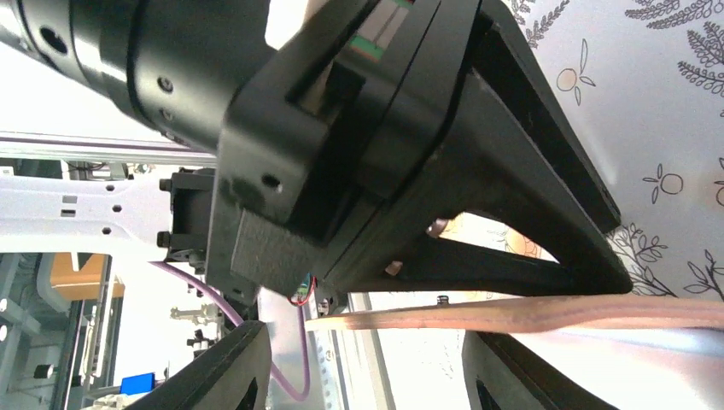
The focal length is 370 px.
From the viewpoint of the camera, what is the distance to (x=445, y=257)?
4.07 inches

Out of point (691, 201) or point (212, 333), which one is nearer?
point (691, 201)

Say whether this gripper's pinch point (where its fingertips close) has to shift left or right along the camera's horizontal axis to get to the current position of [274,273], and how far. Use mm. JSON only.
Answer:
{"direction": "left", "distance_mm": 21}

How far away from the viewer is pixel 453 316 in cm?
8.7

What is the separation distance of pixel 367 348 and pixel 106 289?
3.736 meters

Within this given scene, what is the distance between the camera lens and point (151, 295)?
3.238m

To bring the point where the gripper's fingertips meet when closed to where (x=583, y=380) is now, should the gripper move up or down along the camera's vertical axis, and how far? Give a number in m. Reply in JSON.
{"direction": "down", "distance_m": 0.026}

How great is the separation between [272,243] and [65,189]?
28.8 cm

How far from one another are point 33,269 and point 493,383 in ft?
16.375

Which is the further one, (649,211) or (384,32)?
(649,211)

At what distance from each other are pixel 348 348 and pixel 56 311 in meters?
4.909

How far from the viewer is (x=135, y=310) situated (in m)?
3.164

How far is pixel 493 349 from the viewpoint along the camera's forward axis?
0.245ft

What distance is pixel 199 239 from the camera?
0.991 feet

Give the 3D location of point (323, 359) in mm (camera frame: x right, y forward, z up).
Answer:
(-43, 385, -159)

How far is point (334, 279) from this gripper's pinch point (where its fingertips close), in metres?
0.018

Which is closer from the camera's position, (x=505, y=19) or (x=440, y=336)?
(x=505, y=19)

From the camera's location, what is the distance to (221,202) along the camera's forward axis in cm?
6.3

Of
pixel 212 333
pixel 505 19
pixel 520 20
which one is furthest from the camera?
pixel 212 333

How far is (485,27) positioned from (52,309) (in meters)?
5.144

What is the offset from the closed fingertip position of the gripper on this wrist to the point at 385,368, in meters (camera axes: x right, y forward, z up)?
(0.014, 0.174, -0.084)

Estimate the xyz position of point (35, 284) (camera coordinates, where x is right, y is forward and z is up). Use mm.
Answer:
(-3359, 3713, -774)

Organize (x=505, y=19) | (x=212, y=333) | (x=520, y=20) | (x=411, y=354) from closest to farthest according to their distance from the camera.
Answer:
(x=505, y=19)
(x=520, y=20)
(x=411, y=354)
(x=212, y=333)

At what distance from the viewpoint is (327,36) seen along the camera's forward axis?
0.198 feet

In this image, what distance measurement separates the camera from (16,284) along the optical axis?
3639mm

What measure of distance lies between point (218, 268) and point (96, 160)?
702mm

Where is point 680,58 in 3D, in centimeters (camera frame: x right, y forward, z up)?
(8.8, 10.1, 4.2)
